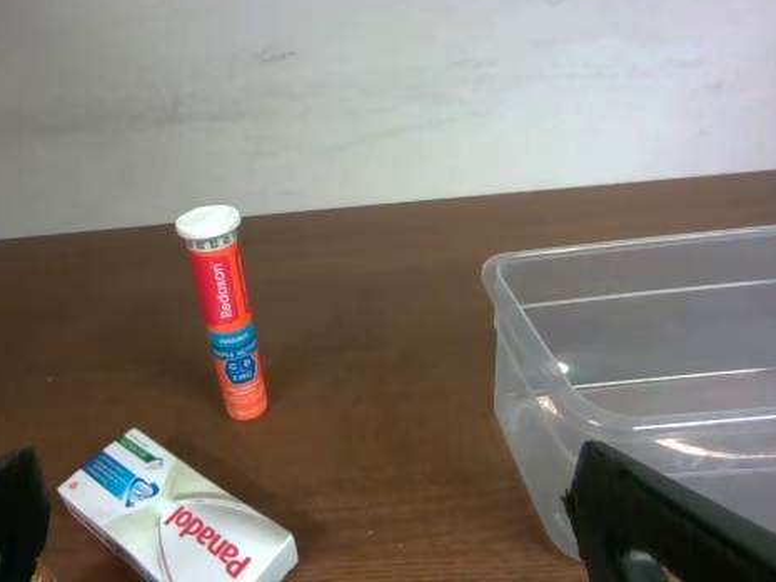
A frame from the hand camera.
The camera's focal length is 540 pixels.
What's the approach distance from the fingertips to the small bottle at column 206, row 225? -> approximately 19.2 cm
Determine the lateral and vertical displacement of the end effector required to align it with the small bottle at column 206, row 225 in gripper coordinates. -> 5.4 cm left and 2.4 cm down
